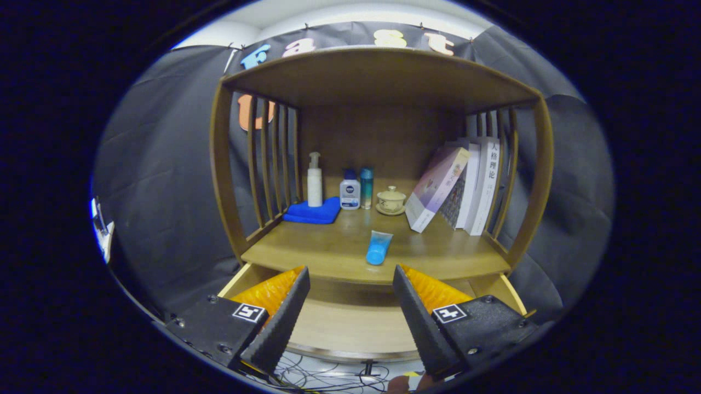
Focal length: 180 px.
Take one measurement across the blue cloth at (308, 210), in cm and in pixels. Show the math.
Actual span: about 14.0 cm
Edge pixels: (288, 210), (339, 210)
Span in the image = 339 - 288 = 51 px
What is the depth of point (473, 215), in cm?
35.0
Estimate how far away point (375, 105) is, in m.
0.457
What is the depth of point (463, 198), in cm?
36.3
